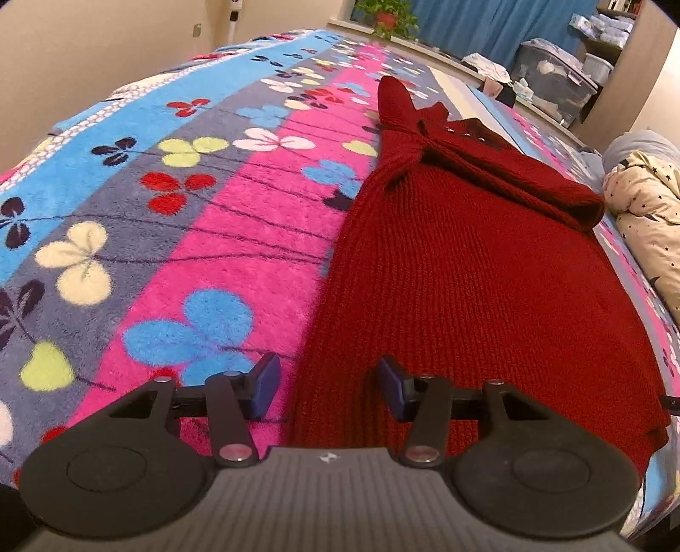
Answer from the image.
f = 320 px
Please compute the straight-line distance between the point at (310, 500) and the point at (64, 293).
Options: 11.6 in | 7.3 in | 29.5 in | 18.5 in
Answer:
7.3 in
Straight-line distance, the point at (578, 149) to the point at (197, 39)?
Options: 105.1 in | 57.4 in
Answer:
105.1 in
Which is nearer in depth, the point at (64, 293) or the point at (293, 39)?
Options: the point at (293, 39) | the point at (64, 293)
Answer:
the point at (64, 293)
If I'm looking through this camera, how far away is the point at (520, 449)?
Options: 2.1 in | 1.2 in
Answer:
2.1 in
How much more depth does the point at (578, 149) have than the point at (197, 39)?
Options: 20.2 in | 9.7 in | 14.0 in | 29.3 in
Answer:
9.7 in
Identify the one closer to the camera: the point at (396, 184) or the point at (310, 500).
Options: the point at (310, 500) | the point at (396, 184)
Answer:
the point at (310, 500)
What's the as-the-crow-flies distance from the point at (396, 184) to the point at (520, 449)?
Options: 10.6 in | 19.8 in
Answer:
10.6 in
